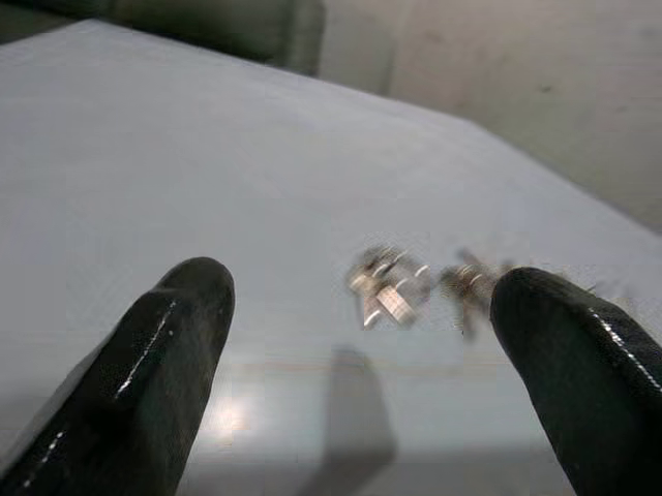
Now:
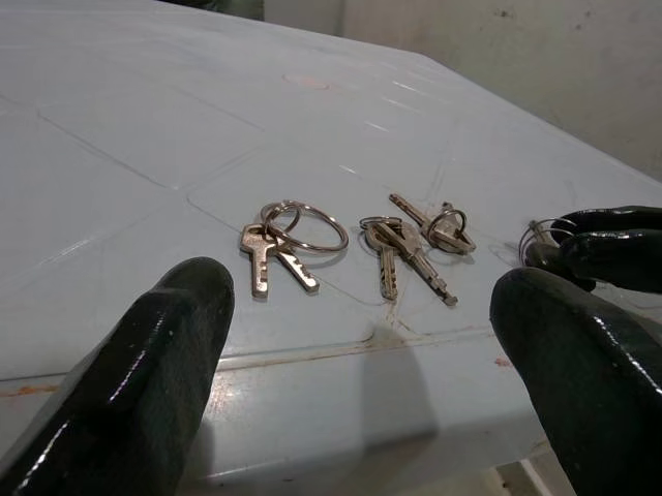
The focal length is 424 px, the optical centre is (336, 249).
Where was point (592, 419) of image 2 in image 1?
on the gripper
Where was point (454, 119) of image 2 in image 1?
[505, 184]
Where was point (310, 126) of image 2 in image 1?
[387, 182]
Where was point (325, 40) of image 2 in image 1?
[384, 103]
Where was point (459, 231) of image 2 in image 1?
hidden
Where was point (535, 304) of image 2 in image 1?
on the gripper
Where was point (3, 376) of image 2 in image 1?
hidden
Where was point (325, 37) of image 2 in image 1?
[383, 100]
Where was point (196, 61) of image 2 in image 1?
[284, 117]
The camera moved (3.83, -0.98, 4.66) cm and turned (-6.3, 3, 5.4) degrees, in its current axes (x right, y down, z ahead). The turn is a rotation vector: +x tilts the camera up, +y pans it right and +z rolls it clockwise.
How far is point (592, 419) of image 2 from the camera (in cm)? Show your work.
In image 1: it moves with the camera, so can't triangulate
Estimated depth ≈ 6.9 cm
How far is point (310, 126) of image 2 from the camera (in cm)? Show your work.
In image 1: (387, 182)
Lens distortion: small
With the camera's turn undone = (387, 182) rotated by (6.3, -3, -5.4) degrees = (357, 130)
Disparity in x = 357 − 310 = 47 px
Pixels from centre = 357 − 336 = 21 px
Depth = (focal length × move right − pixels from centre × move ahead) ÷ disparity = (424 × 3.83 − 21 × 4.66) ÷ 47 = (1623.92 − 97.86) ÷ 47 = 1526.06 ÷ 47 = 32.5 cm
